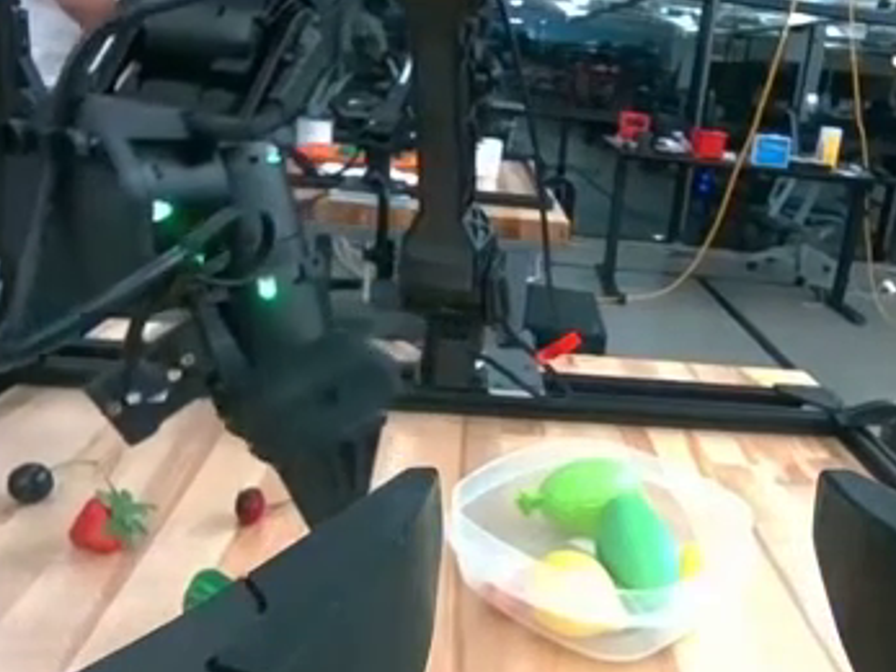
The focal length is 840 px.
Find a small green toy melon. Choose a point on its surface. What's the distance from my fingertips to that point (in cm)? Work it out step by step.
Where the fingertips would meet: pixel (656, 505), depth ≈ 10.9 cm
Small green toy melon: pixel (590, 482), depth ≈ 53.5 cm
Ahead = object depth − fingertip depth = 53.5 − 10.9 = 42.6 cm
Right of the fingertips ≈ -0.1 cm
Down from the fingertips ≈ 5.8 cm
Total distance = √(ahead² + right² + down²) = √(42.6² + (-0.1)² + 5.8²) = 43.0 cm
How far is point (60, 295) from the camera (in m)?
0.330
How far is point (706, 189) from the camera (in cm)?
459.0
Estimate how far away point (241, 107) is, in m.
0.355
